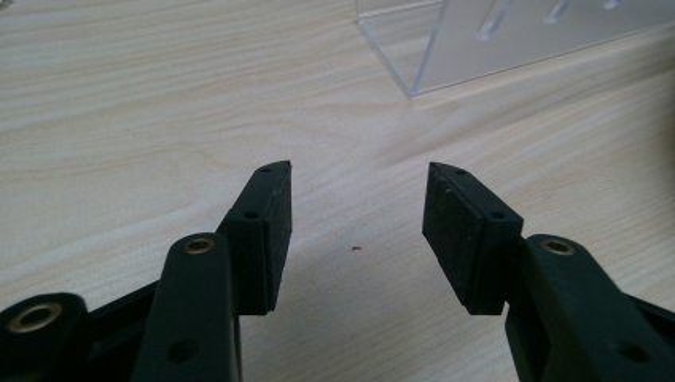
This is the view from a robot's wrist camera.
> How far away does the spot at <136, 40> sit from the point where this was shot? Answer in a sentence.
The distance from the camera to the spot at <136, 40> is 177 millimetres.
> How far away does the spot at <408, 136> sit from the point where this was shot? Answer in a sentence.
The distance from the camera to the spot at <408, 136> is 160 millimetres.
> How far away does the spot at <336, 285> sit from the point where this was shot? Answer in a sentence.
The distance from the camera to the spot at <336, 285> is 123 millimetres.
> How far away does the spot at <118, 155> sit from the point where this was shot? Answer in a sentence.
The distance from the camera to the spot at <118, 155> is 142 millimetres.
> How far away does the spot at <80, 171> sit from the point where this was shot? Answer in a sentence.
The distance from the camera to the spot at <80, 171> is 137 millimetres.
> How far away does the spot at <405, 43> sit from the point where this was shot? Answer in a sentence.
The distance from the camera to the spot at <405, 43> is 193 millimetres.
